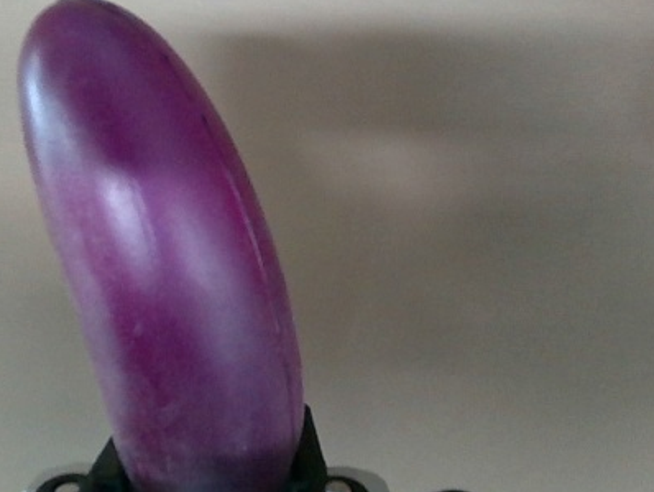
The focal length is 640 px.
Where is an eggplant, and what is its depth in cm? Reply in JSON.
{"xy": [160, 236], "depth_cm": 9.1}
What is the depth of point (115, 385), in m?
0.104
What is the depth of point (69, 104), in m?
0.091
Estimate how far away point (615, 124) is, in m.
0.193
